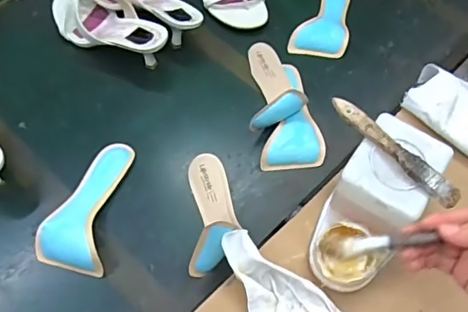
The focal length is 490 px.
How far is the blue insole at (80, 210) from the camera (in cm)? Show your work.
Edge pixels: (115, 143), (80, 273)
Actual span across the view ≈ 17.8 cm
Apparent span = sqrt((115 - 80)^2 + (273 - 143)^2) = 135 px
Depth = focal length * actual span / apparent span = 490 * 17.8 / 135 = 64.6 cm
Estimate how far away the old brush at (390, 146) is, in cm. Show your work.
Edge pixels: (332, 99), (457, 203)
Actual span across the view ≈ 18.2 cm
Apparent span = sqrt((457 - 332)^2 + (203 - 99)^2) = 163 px
Depth = focal length * actual span / apparent span = 490 * 18.2 / 163 = 54.7 cm
